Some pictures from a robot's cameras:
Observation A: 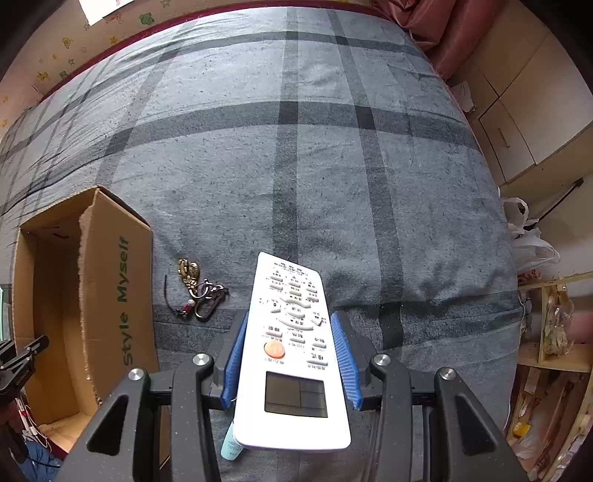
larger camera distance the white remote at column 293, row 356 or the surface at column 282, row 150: surface at column 282, row 150
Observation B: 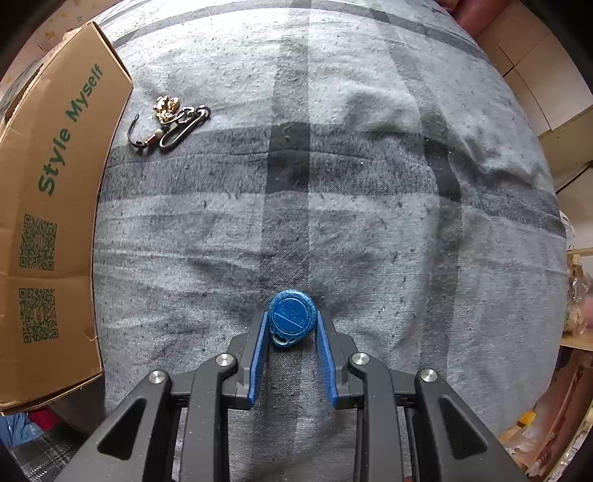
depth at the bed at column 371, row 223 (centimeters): 13.3
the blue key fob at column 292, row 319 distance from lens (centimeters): 11.3
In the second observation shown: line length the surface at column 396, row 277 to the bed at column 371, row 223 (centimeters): 3.7
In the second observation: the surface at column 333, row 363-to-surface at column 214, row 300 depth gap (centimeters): 5.6
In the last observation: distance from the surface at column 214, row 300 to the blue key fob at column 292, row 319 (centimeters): 5.1
